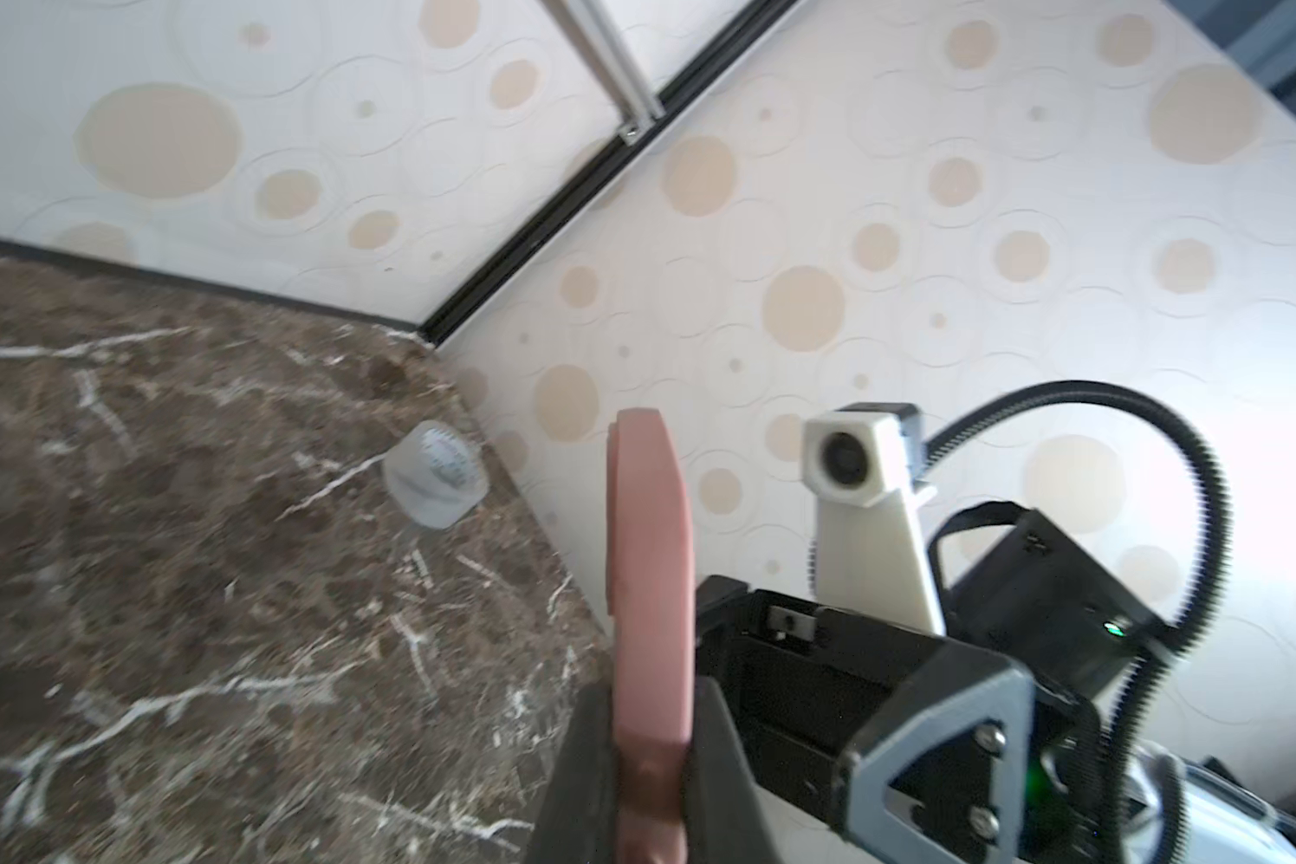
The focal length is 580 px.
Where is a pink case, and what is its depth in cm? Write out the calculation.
Location: (648, 517)
Endpoints: (615, 653), (693, 653)
Span in pixels = 693 - 615 = 78 px
Actual span ≈ 1.0 cm
Depth = focal length · actual span / span in pixels = 580 · 1.0 / 78 = 7.4 cm
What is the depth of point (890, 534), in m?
0.225
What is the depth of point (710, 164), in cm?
79.9
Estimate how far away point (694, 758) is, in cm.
7.4
